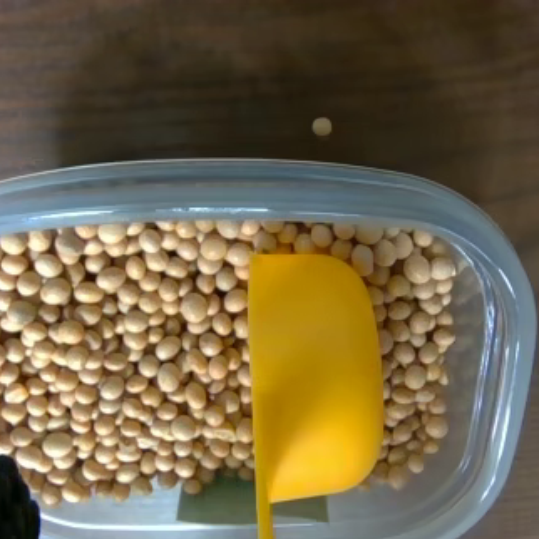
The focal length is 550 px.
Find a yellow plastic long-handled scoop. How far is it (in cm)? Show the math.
Pixel: (313, 335)
Opposite edges: (254, 429), (381, 423)
Size in the image = √((381 - 254)² + (429 - 423)²) = 127 px
Real size ≈ 3.3 cm
Depth = focal length × real size / size in the image = 550 × 3.3 / 127 = 14.3 cm
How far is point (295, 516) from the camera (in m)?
0.169
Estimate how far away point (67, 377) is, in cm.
15.1
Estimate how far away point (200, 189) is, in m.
0.120
